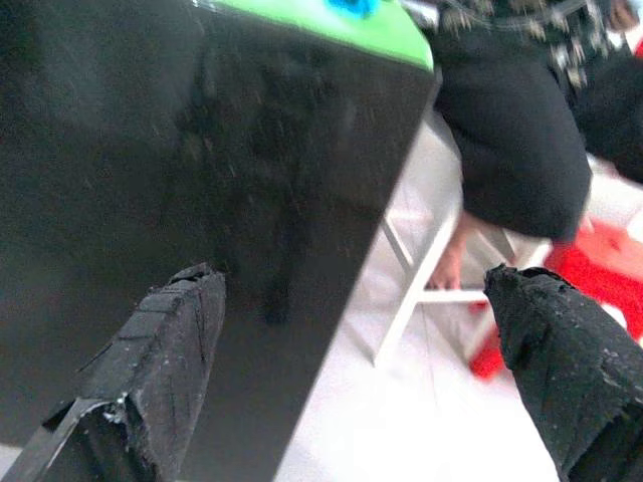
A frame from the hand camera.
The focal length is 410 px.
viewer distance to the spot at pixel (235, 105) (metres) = 0.327
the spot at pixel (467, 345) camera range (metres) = 1.172
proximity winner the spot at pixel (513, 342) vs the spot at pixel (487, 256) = spot at pixel (513, 342)
